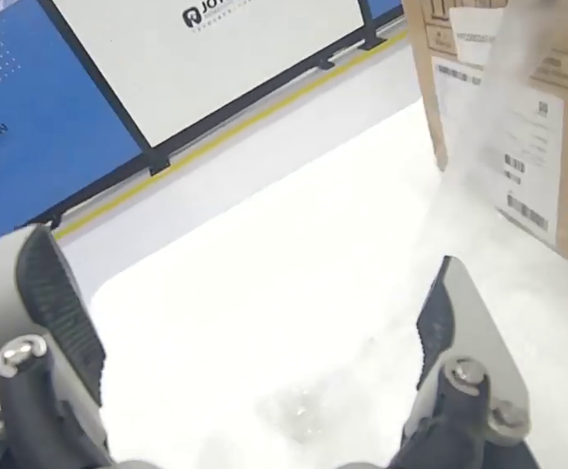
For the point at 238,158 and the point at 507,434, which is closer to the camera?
the point at 507,434

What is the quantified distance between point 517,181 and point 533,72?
72 millimetres

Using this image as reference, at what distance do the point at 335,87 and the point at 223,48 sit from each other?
66.7 centimetres

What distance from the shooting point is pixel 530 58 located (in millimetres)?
182

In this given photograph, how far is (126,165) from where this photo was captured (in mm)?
2305

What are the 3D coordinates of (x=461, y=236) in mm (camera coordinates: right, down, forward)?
(118, 2, 271)

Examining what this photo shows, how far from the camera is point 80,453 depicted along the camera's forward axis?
0.211 ft

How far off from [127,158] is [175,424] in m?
2.300

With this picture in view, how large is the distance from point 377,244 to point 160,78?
7.123ft

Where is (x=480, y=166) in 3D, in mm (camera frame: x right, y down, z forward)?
(127, -44, 265)

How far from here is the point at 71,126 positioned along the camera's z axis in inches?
82.03

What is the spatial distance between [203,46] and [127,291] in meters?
2.088

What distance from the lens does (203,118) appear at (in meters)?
2.326

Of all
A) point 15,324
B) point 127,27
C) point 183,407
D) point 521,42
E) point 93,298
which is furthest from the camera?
point 127,27

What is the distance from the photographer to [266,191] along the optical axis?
0.402m

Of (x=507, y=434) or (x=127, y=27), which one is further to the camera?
(x=127, y=27)

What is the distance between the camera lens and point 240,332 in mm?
282

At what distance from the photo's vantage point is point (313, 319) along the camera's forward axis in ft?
0.875

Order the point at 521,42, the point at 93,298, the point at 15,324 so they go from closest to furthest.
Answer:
the point at 15,324
the point at 521,42
the point at 93,298

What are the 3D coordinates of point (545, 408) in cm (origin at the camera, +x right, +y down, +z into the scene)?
(11.9, 8.0, 18.2)

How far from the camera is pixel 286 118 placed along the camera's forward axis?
80.80 inches

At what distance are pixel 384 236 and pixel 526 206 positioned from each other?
0.091 meters
